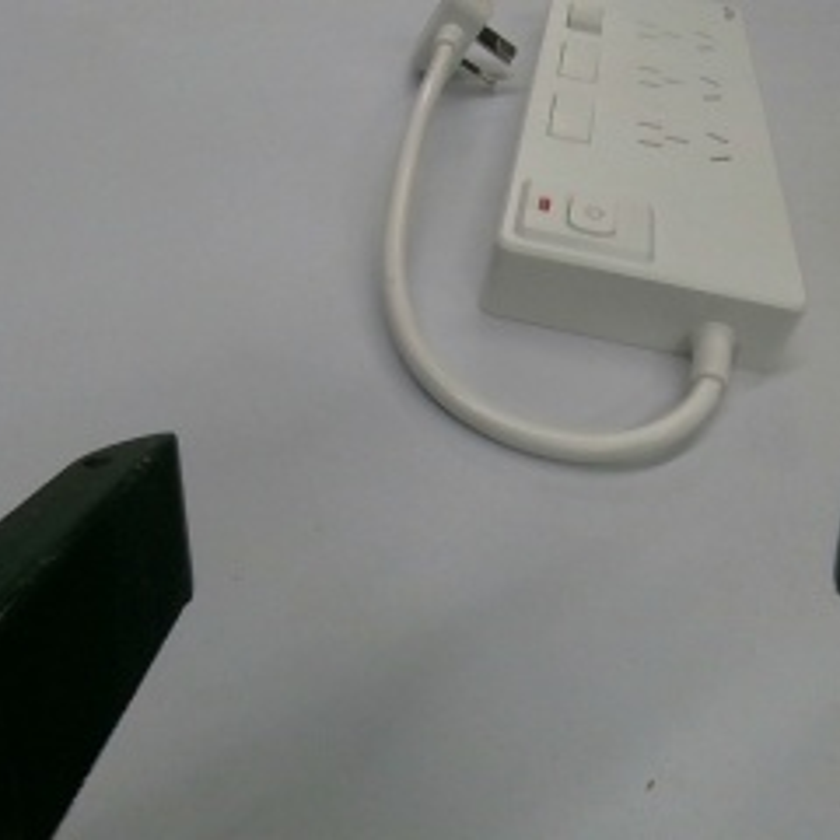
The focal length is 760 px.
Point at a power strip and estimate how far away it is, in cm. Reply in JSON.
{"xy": [649, 243], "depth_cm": 20.9}
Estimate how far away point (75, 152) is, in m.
0.25
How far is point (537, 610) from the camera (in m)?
0.16
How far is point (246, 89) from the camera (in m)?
0.29
